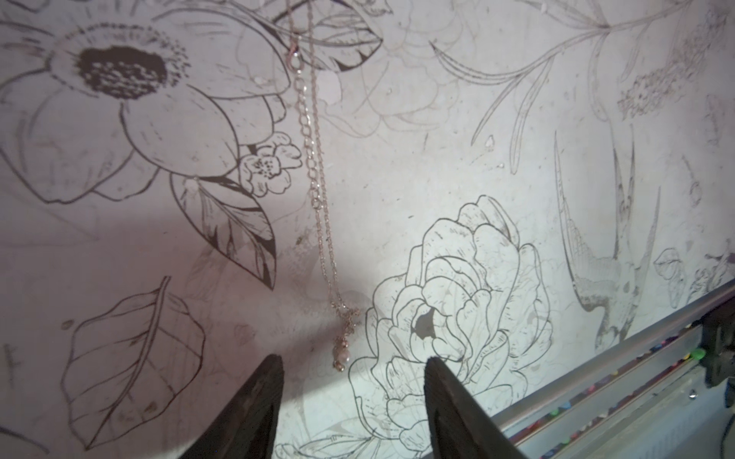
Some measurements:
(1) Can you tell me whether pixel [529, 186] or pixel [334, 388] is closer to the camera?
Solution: Pixel [334, 388]
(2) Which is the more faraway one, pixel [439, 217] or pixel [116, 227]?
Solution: Pixel [439, 217]
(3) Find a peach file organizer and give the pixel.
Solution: Not found
